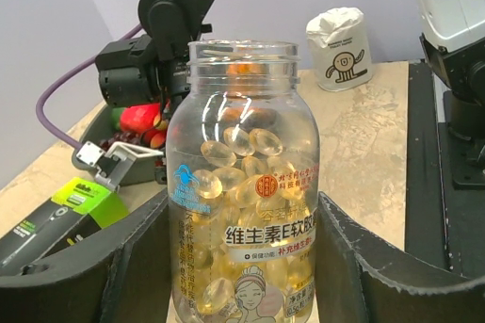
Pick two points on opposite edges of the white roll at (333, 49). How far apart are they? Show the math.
True size ≈ 9.8 cm
Opposite edges: (311, 55), (368, 42)
Size in pixels = √((368 − 311)² + (55 − 42)²) = 58 px
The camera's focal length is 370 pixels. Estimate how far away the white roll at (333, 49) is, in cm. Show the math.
Distance from the camera = focal length × true size ÷ size in pixels = 370 × 9.8 ÷ 58 = 62.5 cm
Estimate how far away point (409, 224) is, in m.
0.401
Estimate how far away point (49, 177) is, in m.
0.666
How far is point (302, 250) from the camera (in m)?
0.116
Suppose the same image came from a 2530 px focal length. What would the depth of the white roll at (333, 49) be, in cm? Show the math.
Distance from the camera = focal length × true size ÷ size in pixels = 2530 × 9.8 ÷ 58 = 427.5 cm
